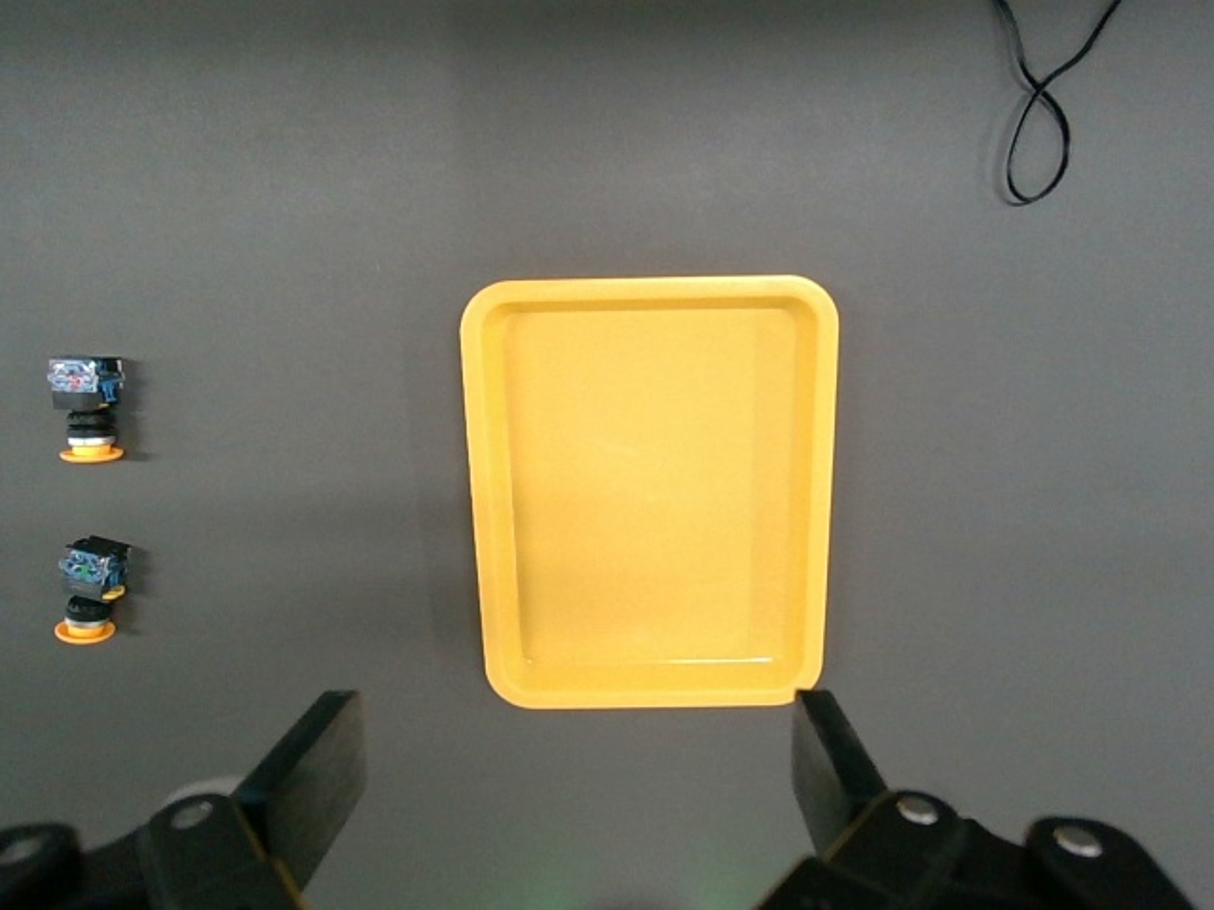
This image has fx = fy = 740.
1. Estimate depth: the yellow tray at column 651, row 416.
553mm
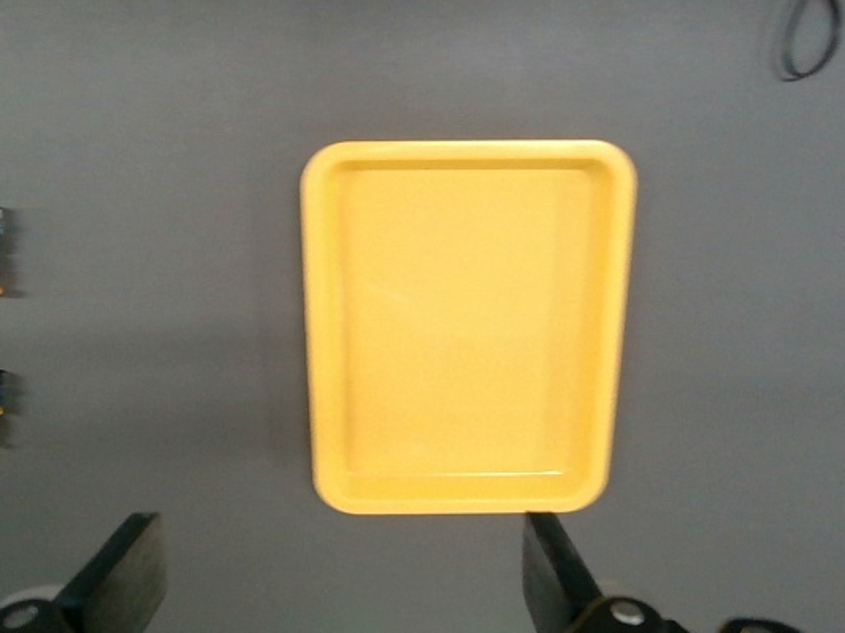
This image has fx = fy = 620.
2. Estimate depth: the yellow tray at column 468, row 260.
531mm
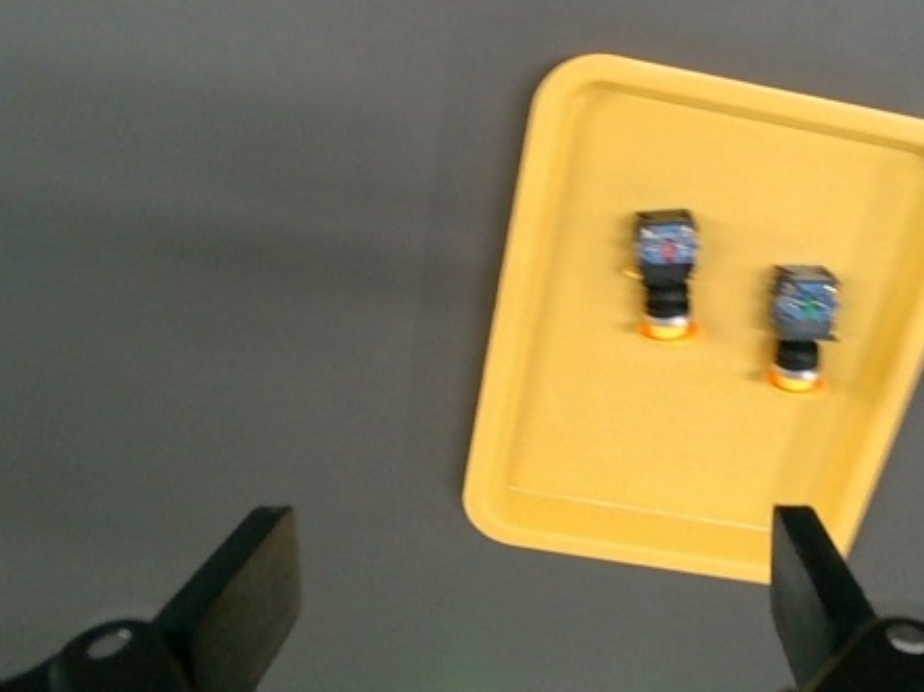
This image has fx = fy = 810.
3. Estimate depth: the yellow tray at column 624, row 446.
555mm
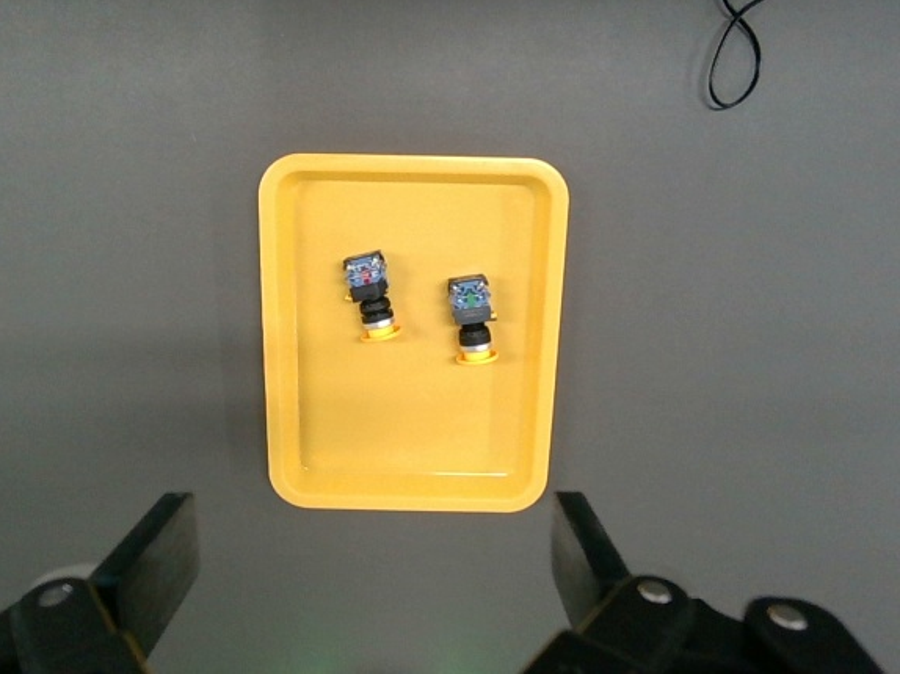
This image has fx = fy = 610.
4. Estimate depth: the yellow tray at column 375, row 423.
592mm
